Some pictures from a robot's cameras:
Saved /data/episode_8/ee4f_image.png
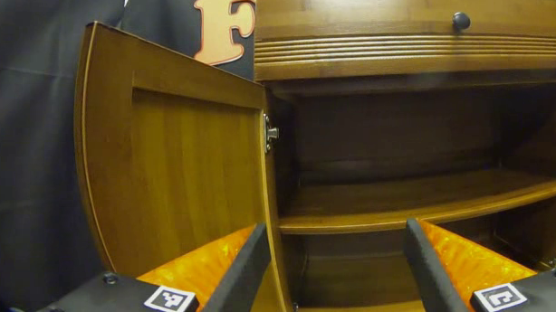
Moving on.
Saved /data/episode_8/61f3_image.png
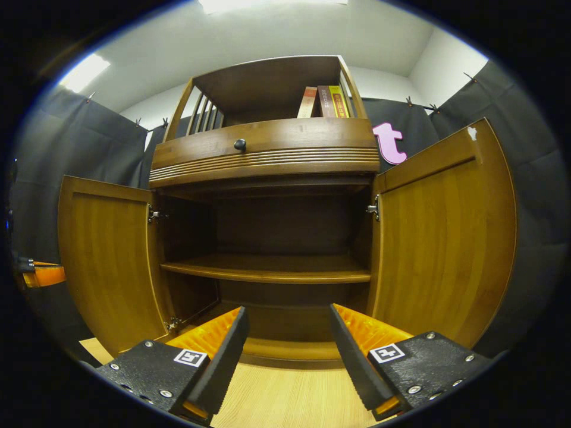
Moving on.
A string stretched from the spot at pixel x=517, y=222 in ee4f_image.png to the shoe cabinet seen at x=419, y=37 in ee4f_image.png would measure 62.8 cm.
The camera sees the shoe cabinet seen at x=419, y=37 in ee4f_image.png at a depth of 31.6 cm.
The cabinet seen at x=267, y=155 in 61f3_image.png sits 41.0 cm from the camera.
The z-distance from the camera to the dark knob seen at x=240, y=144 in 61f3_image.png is 40.2 cm.
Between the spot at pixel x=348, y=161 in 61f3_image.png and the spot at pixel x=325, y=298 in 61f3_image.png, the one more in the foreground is the spot at pixel x=348, y=161 in 61f3_image.png.
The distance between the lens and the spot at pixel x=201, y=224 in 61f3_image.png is 75.0 cm.
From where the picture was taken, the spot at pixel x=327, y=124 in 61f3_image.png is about 40.2 cm away.
